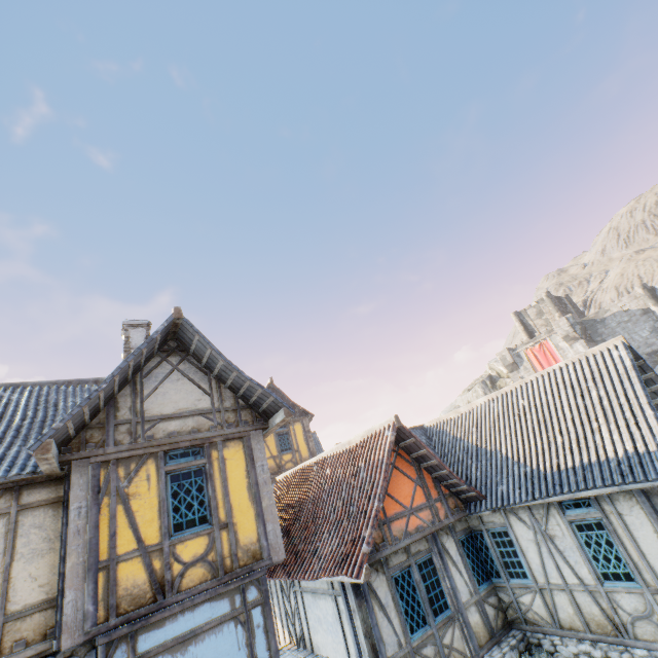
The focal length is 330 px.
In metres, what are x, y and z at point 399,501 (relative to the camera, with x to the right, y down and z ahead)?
(1.89, 4.63, 8.85)

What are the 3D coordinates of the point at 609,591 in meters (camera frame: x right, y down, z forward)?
(6.25, 5.86, 7.34)

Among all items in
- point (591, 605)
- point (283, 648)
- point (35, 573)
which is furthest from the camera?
point (283, 648)

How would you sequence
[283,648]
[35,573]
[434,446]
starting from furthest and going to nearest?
[434,446], [283,648], [35,573]

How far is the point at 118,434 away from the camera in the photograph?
7230 mm

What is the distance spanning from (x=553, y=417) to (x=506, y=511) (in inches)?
116

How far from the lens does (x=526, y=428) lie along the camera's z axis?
32.0 feet

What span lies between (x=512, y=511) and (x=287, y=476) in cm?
894

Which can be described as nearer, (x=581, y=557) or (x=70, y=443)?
(x=70, y=443)

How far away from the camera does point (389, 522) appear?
838 centimetres

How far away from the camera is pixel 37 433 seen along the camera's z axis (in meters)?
7.75

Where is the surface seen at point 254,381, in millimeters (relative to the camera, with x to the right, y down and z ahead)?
(-1892, 1344, 8352)

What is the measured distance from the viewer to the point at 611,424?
784 centimetres

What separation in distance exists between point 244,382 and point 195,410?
1.34 meters

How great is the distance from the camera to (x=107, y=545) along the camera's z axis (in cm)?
626

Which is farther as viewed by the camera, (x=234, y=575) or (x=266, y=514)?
(x=266, y=514)

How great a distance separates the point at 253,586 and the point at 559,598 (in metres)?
7.53

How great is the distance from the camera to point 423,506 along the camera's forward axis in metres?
9.12

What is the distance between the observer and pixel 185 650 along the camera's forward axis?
5988mm

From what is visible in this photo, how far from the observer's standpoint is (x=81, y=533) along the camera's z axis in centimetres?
618

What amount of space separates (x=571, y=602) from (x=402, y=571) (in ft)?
13.2

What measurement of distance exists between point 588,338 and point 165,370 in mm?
43640

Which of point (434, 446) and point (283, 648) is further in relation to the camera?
point (434, 446)
